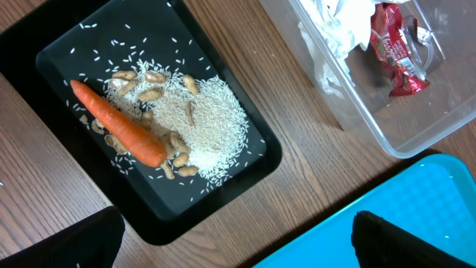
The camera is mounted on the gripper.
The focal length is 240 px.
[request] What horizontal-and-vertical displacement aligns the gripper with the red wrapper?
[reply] Shift 15.8 centimeters to the right and 5.2 centimeters up.
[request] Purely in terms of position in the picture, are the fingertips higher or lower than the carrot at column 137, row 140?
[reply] The fingertips are lower in the picture.
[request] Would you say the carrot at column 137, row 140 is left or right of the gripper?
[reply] I'm going with left.
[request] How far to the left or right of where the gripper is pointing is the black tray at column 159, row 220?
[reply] 10.1 centimeters to the left, approximately.
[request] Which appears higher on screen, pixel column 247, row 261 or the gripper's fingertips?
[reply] The gripper's fingertips are higher in the image.
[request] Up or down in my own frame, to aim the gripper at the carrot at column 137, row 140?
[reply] In the end effector's frame, the vertical direction toward the carrot at column 137, row 140 is down.
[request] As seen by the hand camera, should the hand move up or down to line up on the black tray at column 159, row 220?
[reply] Down, in its own frame.
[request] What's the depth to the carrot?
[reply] 26.2 centimeters from the camera.
